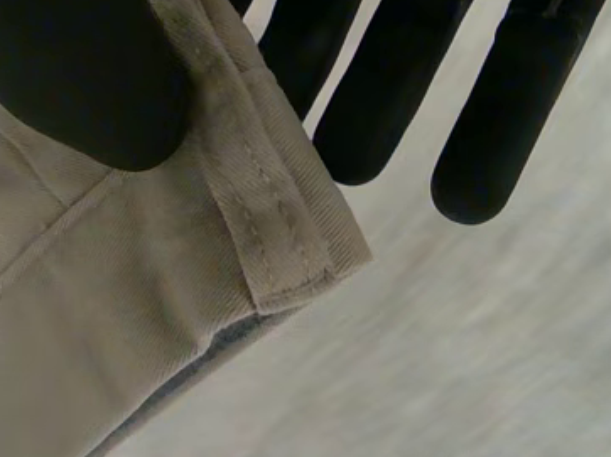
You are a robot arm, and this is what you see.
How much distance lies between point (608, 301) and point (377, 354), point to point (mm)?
Around 201 millimetres

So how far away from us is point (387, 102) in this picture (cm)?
Around 13.4 centimetres

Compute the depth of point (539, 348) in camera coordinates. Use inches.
Around 22.7 inches

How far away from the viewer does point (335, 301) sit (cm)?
Around 64.3 centimetres

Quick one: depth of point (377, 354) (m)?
Around 0.620 metres

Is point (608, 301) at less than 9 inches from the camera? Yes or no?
No

